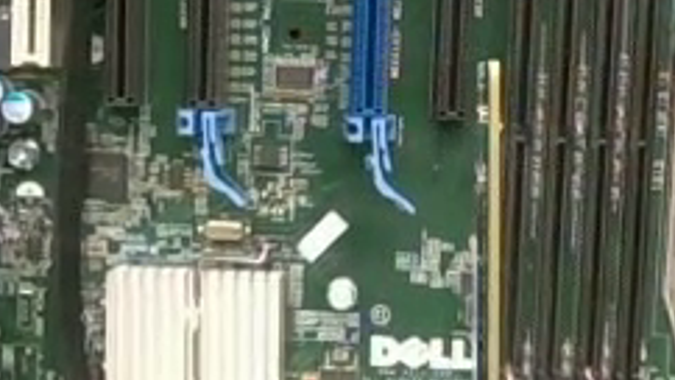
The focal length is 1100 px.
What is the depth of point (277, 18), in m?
0.277
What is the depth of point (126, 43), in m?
0.269
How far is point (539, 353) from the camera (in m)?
0.281
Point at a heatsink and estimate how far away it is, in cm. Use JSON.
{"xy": [193, 331], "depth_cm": 27.7}
